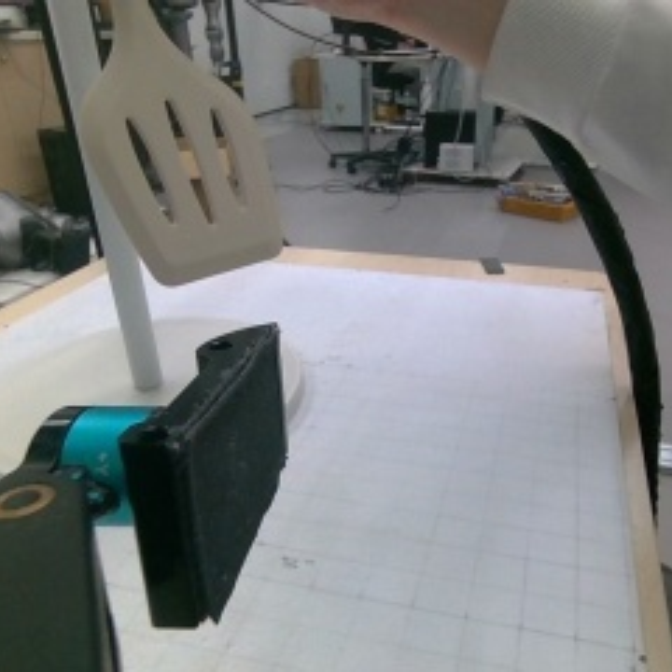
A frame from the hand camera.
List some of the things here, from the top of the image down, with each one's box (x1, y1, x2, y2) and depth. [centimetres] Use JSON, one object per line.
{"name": "beige slotted spatula", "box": [78, 0, 283, 286], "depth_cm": 26.2}
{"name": "cardboard box", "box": [291, 56, 322, 109], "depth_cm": 494.9}
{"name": "cardboard box", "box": [498, 182, 580, 221], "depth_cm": 309.1}

